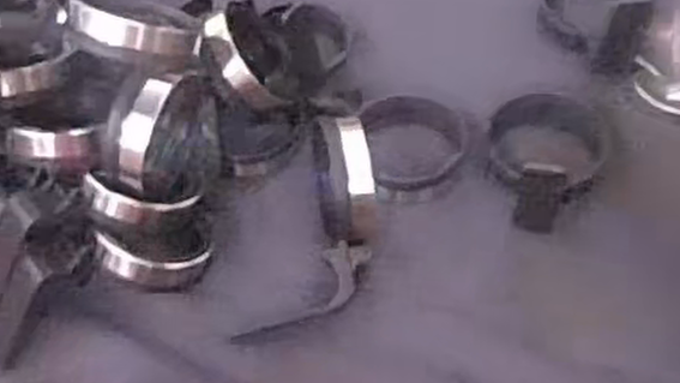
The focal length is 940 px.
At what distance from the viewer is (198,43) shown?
498 mm

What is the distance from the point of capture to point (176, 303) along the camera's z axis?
1.664ft

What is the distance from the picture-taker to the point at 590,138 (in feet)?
1.787

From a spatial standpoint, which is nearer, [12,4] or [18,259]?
[18,259]

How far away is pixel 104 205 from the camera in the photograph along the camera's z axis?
0.489 meters

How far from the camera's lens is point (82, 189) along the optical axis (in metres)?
0.481

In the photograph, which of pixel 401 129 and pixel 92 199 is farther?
pixel 401 129

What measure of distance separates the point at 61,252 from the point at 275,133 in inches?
5.95

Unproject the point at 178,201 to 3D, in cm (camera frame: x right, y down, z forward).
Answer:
(-9.0, 0.5, 51.7)

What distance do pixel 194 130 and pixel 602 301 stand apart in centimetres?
24.5

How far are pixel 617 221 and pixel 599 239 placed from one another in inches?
0.56

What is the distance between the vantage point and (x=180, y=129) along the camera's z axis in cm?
52.6

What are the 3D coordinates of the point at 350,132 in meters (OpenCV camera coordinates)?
(0.006, -0.031, 0.491)

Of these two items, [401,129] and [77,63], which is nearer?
[77,63]

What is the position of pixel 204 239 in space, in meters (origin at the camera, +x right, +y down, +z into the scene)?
(-0.075, 0.027, 0.518)

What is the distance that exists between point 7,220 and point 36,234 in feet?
0.068

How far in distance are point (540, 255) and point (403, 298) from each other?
0.081 m

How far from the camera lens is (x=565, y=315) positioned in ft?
1.678

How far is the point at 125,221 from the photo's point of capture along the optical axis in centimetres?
49.4

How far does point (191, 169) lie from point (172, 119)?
3.0 cm

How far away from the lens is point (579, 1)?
23.22 inches
